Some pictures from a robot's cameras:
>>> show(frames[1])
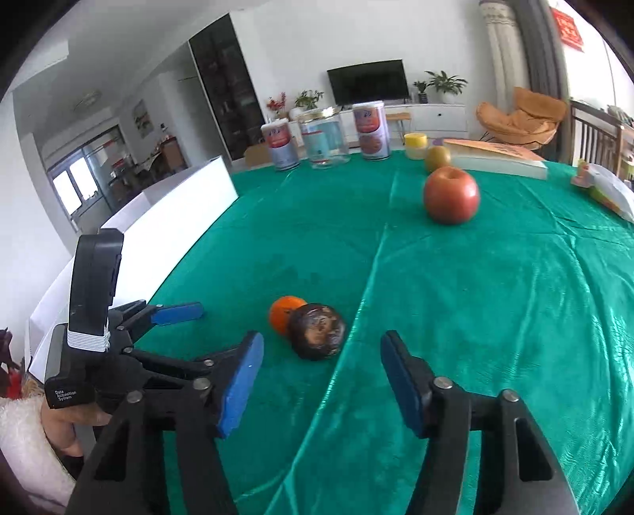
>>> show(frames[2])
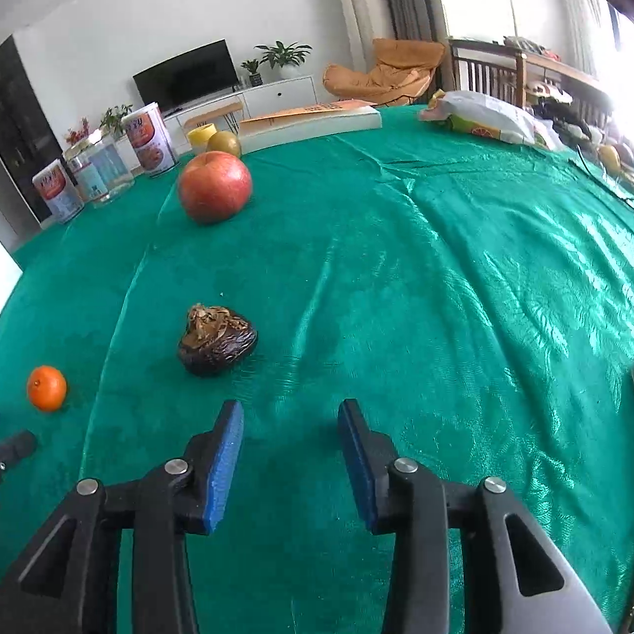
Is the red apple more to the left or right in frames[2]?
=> left
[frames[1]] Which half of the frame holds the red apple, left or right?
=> right
